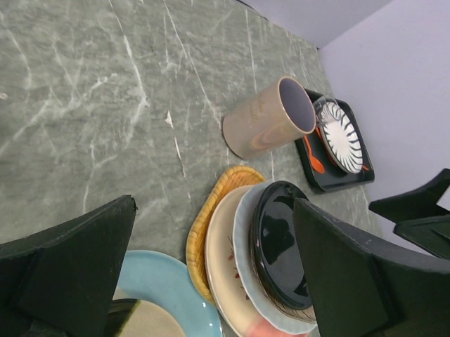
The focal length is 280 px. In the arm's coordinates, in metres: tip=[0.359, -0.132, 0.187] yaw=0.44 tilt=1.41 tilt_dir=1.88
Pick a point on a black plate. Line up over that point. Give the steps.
Black plate: pixel (274, 243)
Spot straight below the gripper: (105, 249)
Error right in the picture: about 0.167 m
Error up in the picture: about 0.020 m
Picture right, in the arm's axes = (cos(yaw), sin(yaw)) = (cos(0.44), sin(0.44)) = (0.905, 0.426)
Picture up, in the arm's axes = (-sin(yaw), cos(yaw)) = (-0.426, 0.905)
Move = error right * picture right + error up * picture up = 0.167 * (0.905, 0.426) + 0.020 * (-0.426, 0.905) = (0.143, 0.089) m
Target = tip + move = (0.359, -0.132) + (0.143, 0.089) = (0.502, -0.043) m
Distance to move = sqrt(0.143^2 + 0.089^2) = 0.168 m
Lined up to begin with (within 0.02 m)? 0.168 >= 0.02, so no
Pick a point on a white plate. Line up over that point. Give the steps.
White plate: pixel (285, 323)
Spot straight below the gripper: (105, 249)
Error right in the picture: about 0.170 m
Error up in the picture: about -0.062 m
Picture right, in the arm's axes = (cos(yaw), sin(yaw)) = (cos(0.44), sin(0.44)) = (0.905, 0.426)
Picture up, in the arm's axes = (-sin(yaw), cos(yaw)) = (-0.426, 0.905)
Move = error right * picture right + error up * picture up = 0.170 * (0.905, 0.426) + (-0.062) * (-0.426, 0.905) = (0.180, 0.016) m
Target = tip + move = (0.359, -0.132) + (0.180, 0.016) = (0.539, -0.116) m
Distance to move = sqrt(0.180^2 + 0.016^2) = 0.181 m
Lined up to begin with (within 0.02 m)? 0.181 >= 0.02, so no
